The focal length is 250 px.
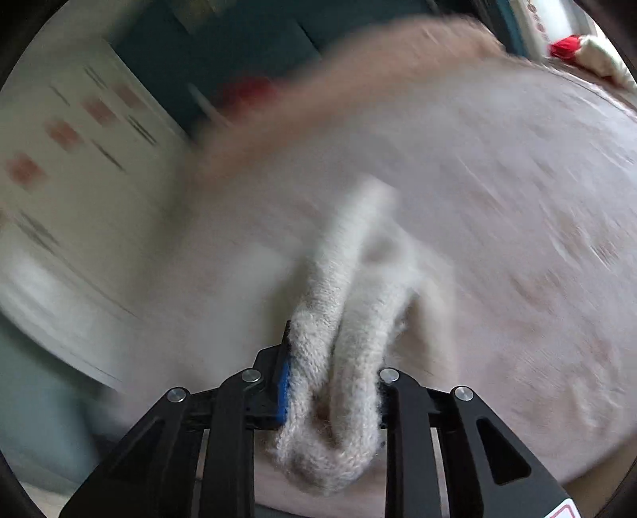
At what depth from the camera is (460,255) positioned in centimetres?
24.7

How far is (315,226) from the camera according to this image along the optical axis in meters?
0.43

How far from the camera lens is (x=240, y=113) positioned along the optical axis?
3.754 feet

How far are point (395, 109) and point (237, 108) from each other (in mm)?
977

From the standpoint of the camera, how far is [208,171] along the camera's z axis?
3.324ft

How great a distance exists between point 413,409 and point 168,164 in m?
2.16

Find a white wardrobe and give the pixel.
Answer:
[59, 159]

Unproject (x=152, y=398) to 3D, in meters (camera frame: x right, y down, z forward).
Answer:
(-0.355, 0.275, 0.377)

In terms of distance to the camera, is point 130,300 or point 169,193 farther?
point 169,193

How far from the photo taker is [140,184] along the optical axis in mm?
1327

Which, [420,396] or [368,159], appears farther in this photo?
[368,159]

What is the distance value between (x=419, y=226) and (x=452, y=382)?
0.20 metres

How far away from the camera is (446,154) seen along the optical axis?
0.37m

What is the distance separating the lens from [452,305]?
0.722 feet

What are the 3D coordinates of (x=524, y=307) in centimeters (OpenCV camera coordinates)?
(19.3, 3.7, 17.1)

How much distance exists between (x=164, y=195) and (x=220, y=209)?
3.823 feet

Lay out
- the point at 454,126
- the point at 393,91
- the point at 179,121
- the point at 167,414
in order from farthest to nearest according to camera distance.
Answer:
the point at 179,121 > the point at 393,91 > the point at 454,126 > the point at 167,414

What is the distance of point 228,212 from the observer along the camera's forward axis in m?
0.72
